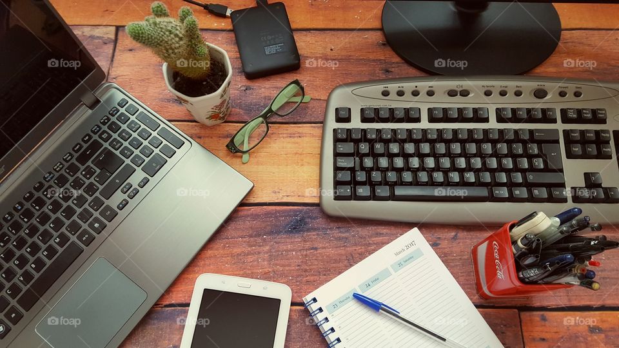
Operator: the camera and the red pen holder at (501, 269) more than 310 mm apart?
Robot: Yep
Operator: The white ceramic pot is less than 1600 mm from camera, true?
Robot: Yep
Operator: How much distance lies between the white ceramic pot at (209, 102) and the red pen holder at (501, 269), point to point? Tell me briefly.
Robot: About 398 mm apart.
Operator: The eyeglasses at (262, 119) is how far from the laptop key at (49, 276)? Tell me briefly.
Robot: It's about 321 mm.
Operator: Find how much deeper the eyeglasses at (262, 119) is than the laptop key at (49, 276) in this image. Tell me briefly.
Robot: Just about 109 mm.
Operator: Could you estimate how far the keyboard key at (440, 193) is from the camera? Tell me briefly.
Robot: Depth: 746 mm.
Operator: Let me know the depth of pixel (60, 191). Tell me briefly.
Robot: Roughly 724 mm.
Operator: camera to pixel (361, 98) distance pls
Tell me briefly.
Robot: It's 790 mm away.
